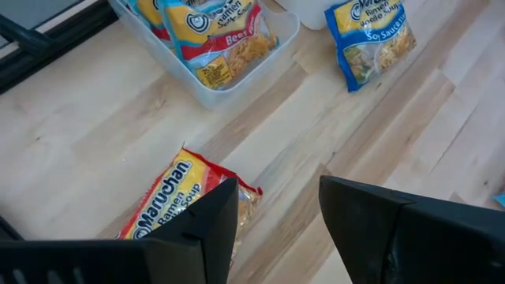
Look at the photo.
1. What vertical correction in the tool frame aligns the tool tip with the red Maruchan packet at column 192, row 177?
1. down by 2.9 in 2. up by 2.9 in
1. down by 2.9 in
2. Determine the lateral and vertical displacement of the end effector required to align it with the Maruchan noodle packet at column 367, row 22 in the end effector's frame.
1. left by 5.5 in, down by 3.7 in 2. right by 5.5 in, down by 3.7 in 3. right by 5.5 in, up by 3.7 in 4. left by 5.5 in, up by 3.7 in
3. right by 5.5 in, up by 3.7 in
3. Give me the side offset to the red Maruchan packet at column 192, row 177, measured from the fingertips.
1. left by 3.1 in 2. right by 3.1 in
1. left by 3.1 in
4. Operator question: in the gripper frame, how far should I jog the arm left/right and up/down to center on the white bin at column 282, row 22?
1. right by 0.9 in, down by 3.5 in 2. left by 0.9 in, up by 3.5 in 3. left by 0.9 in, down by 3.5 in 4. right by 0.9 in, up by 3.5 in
4. right by 0.9 in, up by 3.5 in
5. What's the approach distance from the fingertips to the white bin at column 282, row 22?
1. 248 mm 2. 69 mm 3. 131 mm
1. 248 mm
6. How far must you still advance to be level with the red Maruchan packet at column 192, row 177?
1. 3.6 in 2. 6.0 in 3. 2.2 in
2. 6.0 in
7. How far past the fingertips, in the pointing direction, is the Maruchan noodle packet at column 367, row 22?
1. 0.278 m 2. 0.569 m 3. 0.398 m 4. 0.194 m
1. 0.278 m
